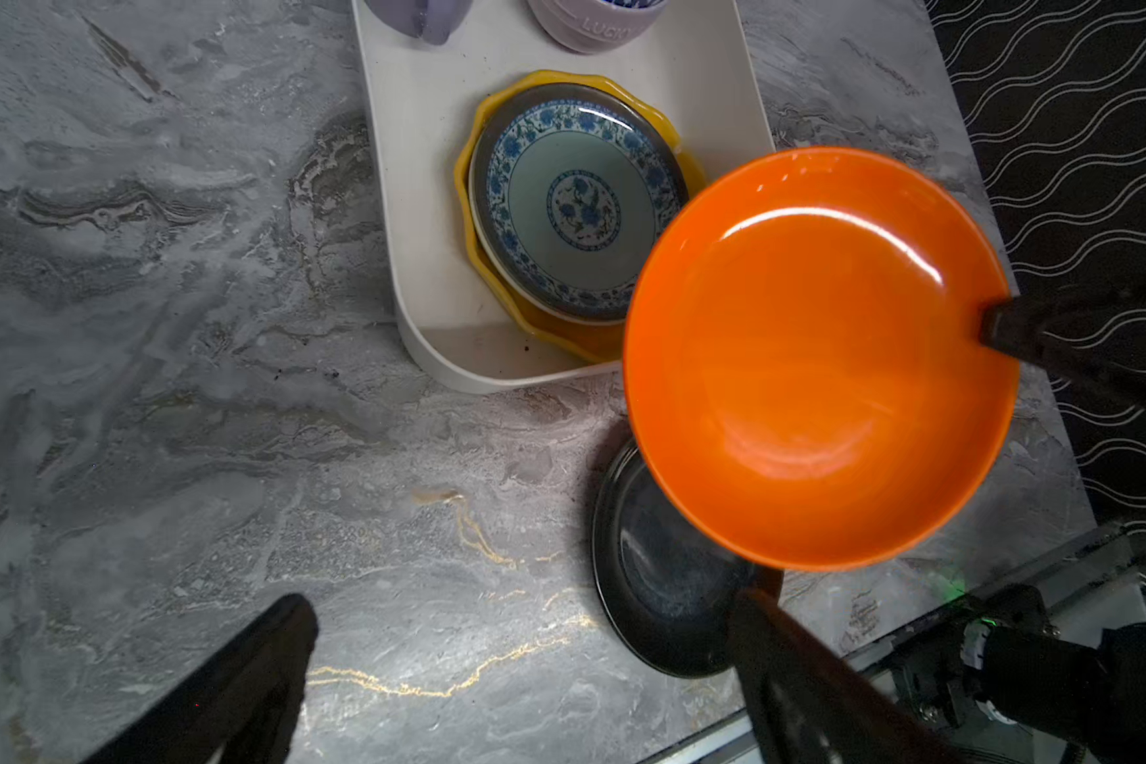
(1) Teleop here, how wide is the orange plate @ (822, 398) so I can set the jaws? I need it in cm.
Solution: About 14.4 cm
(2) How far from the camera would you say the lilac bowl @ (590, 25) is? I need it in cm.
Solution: About 29.6 cm
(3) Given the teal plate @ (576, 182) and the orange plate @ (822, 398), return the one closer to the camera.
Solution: The orange plate
